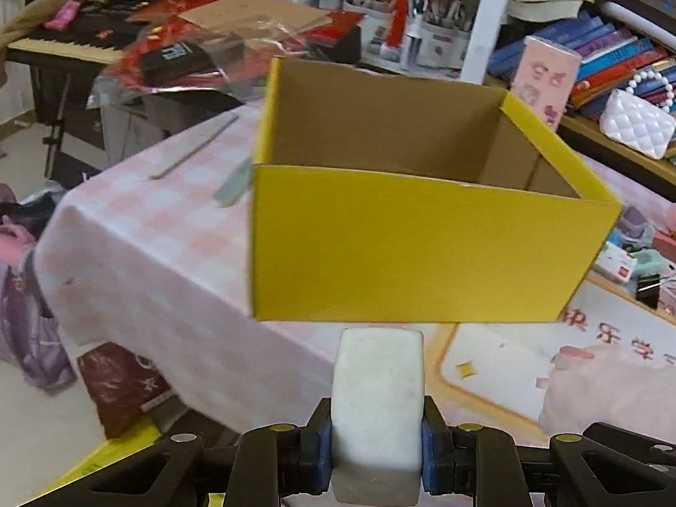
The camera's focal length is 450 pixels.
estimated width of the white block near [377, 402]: 2.6 centimeters
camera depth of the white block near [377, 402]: 12.8 centimeters
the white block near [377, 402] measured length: 5.7 centimeters
